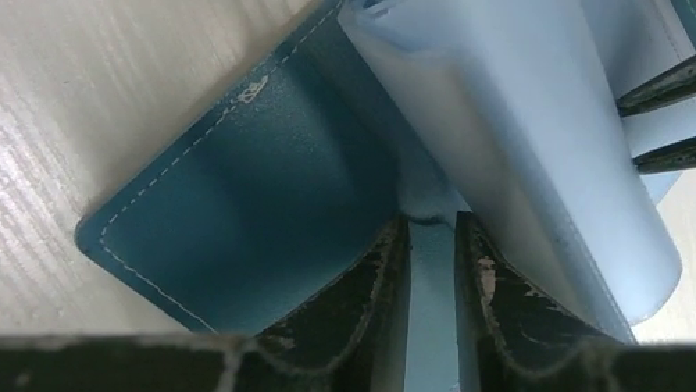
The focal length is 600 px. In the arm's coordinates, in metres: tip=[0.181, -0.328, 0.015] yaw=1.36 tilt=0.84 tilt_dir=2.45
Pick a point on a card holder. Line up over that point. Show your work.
Card holder: pixel (250, 211)
Going straight down, the gripper lands at: (420, 221)
Error right in the picture ≈ -0.041 m
Error up in the picture ≈ 0.007 m
Picture right, in the arm's axes = (cos(yaw), sin(yaw)) = (cos(1.36), sin(1.36)) = (0.209, 0.978)
Picture up, in the arm's axes = (-sin(yaw), cos(yaw)) = (-0.978, 0.209)
Move = error right * picture right + error up * picture up = -0.041 * (0.209, 0.978) + 0.007 * (-0.978, 0.209) = (-0.015, -0.039) m
Target = tip + move = (0.181, -0.328) + (-0.015, -0.039) = (0.166, -0.367) m
Length of the move = sqrt((-0.015)^2 + (-0.039)^2) = 0.042 m
Lined up to begin with (within 0.02 m)? 0.042 >= 0.02, so no
